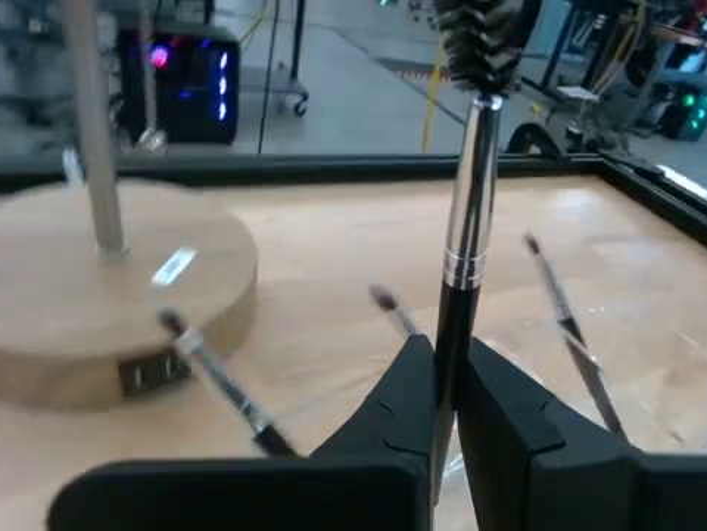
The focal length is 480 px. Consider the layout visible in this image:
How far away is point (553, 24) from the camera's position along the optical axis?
4306 millimetres

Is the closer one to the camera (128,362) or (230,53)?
(128,362)

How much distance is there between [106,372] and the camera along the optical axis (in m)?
0.196

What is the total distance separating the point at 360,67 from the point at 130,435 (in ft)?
12.956

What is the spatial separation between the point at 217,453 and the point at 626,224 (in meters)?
0.440

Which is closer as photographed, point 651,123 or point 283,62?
point 283,62

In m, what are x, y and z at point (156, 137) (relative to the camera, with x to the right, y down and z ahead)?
(-0.089, -0.058, 0.225)

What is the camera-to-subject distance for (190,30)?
2.163m

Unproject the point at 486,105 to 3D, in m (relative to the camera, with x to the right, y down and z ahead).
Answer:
(0.021, -0.026, 0.075)

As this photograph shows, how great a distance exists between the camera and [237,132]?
98.34 inches

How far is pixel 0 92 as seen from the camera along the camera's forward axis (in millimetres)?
2336

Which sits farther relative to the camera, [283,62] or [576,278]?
[283,62]

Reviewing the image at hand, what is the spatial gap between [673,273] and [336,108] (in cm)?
279.8

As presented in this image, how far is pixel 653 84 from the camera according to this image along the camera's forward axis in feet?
12.598

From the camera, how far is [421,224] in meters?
0.385

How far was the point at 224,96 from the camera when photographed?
2.317 meters

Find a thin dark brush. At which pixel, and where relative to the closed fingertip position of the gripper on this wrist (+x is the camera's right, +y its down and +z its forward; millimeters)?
(469, 192), offset (0, -33, -27)

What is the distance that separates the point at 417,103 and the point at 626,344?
332.2 cm
